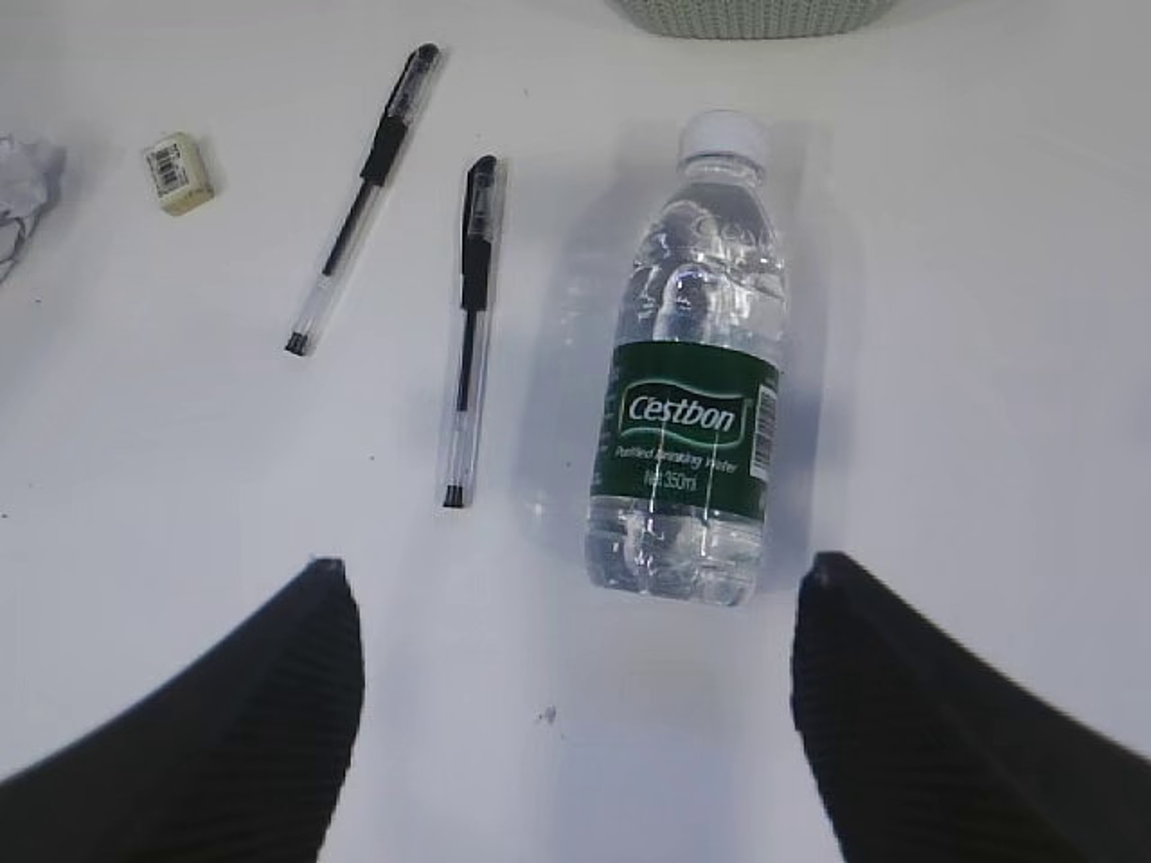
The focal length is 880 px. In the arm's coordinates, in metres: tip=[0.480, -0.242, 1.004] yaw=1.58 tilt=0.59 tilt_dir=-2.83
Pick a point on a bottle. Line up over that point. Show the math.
Bottle: pixel (695, 389)
Going straight down, the gripper lands at: (662, 545)
Error right in the image: about 0.012 m
Error up in the image: about 0.050 m
Image right, in the arm's axes = (cos(yaw), sin(yaw)) = (cos(1.58), sin(1.58)) = (-0.009, 1.000)
Image up, in the arm's axes = (-sin(yaw), cos(yaw)) = (-1.000, -0.009)
Move = error right * image right + error up * image up = 0.012 * (-0.009, 1.000) + 0.050 * (-1.000, -0.009) = (-0.050, 0.012) m
New position = tip + move = (0.480, -0.242) + (-0.050, 0.012) = (0.430, -0.230) m
Distance to move = sqrt((-0.050)^2 + 0.012^2) = 0.051 m
Lined up before the move (within 0.02 m)? 0.051 >= 0.02, so no
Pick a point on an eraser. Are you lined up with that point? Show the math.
Eraser: pixel (180, 177)
Going straight down, the gripper lands at: (662, 545)
Error right in the image: about -0.217 m
Error up in the image: about 0.163 m
Image right, in the arm's axes = (cos(yaw), sin(yaw)) = (cos(1.58), sin(1.58)) = (-0.009, 1.000)
Image up, in the arm's axes = (-sin(yaw), cos(yaw)) = (-1.000, -0.009)
Move = error right * image right + error up * image up = -0.217 * (-0.009, 1.000) + 0.163 * (-1.000, -0.009) = (-0.161, -0.218) m
New position = tip + move = (0.480, -0.242) + (-0.161, -0.218) = (0.319, -0.460) m
Distance to move = sqrt((-0.161)^2 + (-0.218)^2) = 0.271 m
Lined up (within 0.02 m)? 0.271 >= 0.02, so no
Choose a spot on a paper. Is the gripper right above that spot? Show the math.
Paper: pixel (24, 187)
Going straight down, the gripper lands at: (662, 545)
Error right in the image: about -0.308 m
Error up in the image: about 0.170 m
Image right, in the arm's axes = (cos(yaw), sin(yaw)) = (cos(1.58), sin(1.58)) = (-0.009, 1.000)
Image up, in the arm's axes = (-sin(yaw), cos(yaw)) = (-1.000, -0.009)
Move = error right * image right + error up * image up = -0.308 * (-0.009, 1.000) + 0.170 * (-1.000, -0.009) = (-0.167, -0.310) m
New position = tip + move = (0.480, -0.242) + (-0.167, -0.310) = (0.313, -0.552) m
Distance to move = sqrt((-0.167)^2 + (-0.310)^2) = 0.352 m
Lined up (within 0.02 m)? 0.352 >= 0.02, so no
